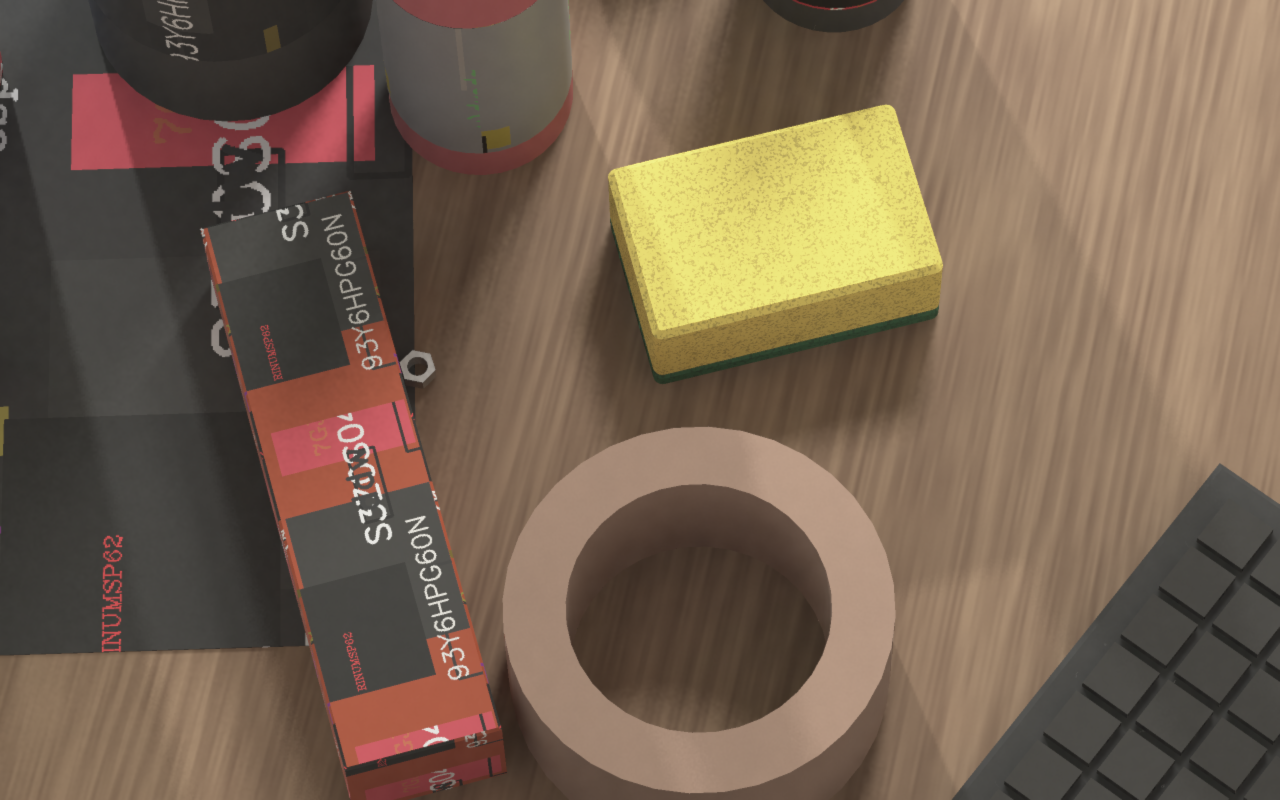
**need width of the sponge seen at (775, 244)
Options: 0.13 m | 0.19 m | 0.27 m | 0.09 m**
0.09 m

